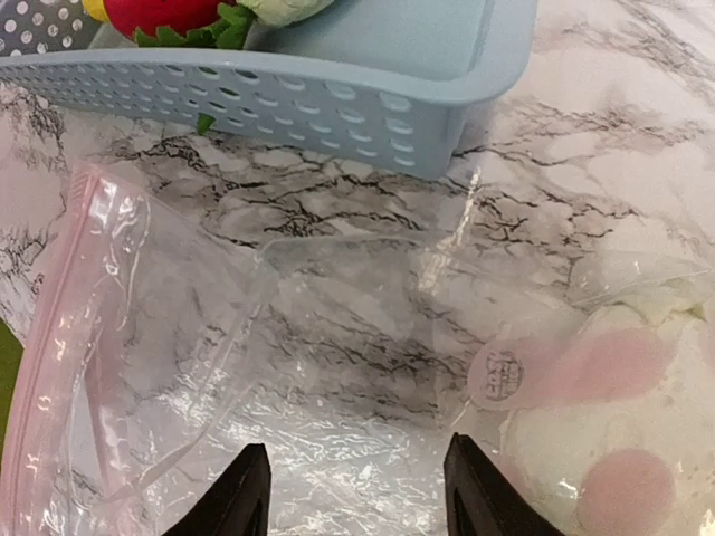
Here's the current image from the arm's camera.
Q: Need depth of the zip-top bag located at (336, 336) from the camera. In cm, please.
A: 15.7 centimeters or so.
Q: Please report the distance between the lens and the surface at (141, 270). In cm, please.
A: It's about 17.8 centimeters away.
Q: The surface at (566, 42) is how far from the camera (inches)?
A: The depth is 6.1 inches.
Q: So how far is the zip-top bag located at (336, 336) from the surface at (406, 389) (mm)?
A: Approximately 36 millimeters.
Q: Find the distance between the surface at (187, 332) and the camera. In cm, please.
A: I'd estimate 16.9 centimeters.
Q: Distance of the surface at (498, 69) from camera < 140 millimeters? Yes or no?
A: Yes
